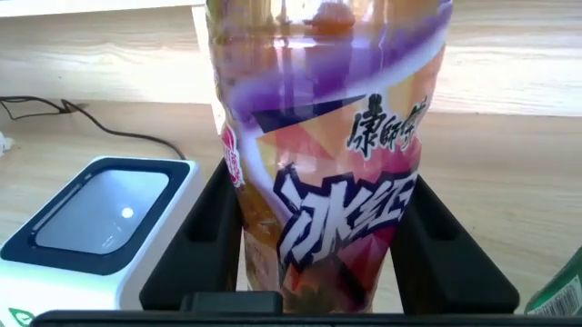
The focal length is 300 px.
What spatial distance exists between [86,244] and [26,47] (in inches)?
22.52

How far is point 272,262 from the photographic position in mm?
91

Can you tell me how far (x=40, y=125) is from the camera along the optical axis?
0.49m

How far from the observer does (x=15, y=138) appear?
1.492ft

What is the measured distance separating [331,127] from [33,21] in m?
0.67

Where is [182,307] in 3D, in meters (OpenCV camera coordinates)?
(-0.022, 0.030, 0.062)

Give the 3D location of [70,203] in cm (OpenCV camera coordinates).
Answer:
(-15.4, 2.7, 20.7)

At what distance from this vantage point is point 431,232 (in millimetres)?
87

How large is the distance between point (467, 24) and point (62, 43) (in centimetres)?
63.8

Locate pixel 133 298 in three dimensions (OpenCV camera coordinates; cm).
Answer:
(-8.5, 7.3, 16.1)

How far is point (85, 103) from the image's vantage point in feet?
1.84

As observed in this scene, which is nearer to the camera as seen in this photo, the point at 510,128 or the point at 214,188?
the point at 214,188

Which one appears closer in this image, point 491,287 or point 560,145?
point 491,287

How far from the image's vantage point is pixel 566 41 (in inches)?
13.34

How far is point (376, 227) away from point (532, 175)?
0.31 m

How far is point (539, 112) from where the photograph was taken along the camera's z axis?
0.39m

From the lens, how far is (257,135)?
0.07 m

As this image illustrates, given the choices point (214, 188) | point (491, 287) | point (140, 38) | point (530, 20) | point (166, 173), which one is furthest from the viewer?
point (140, 38)

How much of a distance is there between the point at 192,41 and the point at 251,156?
0.45 metres

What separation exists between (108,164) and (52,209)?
0.05m

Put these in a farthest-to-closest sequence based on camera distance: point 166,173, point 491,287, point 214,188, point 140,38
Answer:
point 140,38
point 166,173
point 214,188
point 491,287

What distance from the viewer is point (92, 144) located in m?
0.42
